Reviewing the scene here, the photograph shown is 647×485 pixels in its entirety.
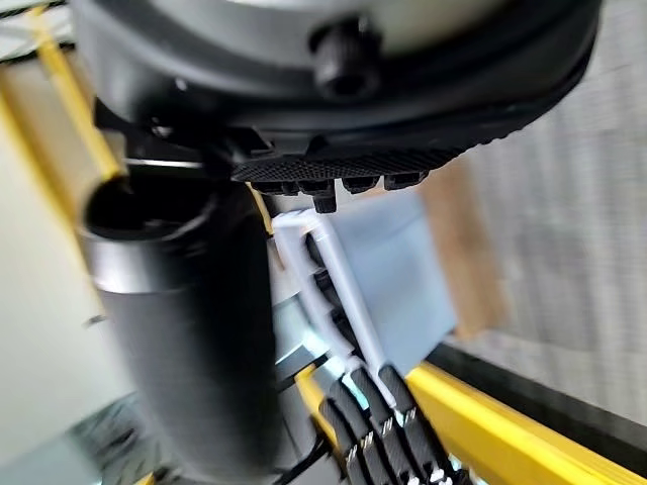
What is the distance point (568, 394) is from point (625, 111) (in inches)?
28.03

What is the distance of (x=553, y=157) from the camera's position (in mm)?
586

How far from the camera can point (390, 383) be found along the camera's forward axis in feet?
0.851

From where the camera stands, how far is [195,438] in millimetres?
132

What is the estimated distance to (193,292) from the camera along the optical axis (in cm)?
10.8

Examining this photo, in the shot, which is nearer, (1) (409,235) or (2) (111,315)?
(2) (111,315)

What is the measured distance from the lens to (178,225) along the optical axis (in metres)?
0.101

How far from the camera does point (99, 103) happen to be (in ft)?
0.185

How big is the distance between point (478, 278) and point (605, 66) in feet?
1.842

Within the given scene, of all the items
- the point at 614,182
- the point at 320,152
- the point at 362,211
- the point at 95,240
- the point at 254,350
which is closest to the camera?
the point at 320,152

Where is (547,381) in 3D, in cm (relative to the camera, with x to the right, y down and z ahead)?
(62.5, 36.0, 84.5)

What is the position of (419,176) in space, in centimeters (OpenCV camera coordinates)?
(3.6, -2.9, 11.5)

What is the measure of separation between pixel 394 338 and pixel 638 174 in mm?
560

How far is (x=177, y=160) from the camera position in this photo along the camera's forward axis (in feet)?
0.214

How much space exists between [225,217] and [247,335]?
0.163 ft

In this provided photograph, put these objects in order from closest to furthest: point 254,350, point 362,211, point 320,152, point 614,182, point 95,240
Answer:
1. point 320,152
2. point 95,240
3. point 254,350
4. point 614,182
5. point 362,211

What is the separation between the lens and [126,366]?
0.119 metres

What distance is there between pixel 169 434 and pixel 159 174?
119 mm

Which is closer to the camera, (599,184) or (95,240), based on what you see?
(95,240)

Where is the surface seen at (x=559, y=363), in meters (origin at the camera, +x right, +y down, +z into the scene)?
(0.613, 0.288, 0.785)

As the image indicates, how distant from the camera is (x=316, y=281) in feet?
2.842

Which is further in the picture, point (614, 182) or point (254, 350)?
point (614, 182)

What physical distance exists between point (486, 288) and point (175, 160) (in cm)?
96.1
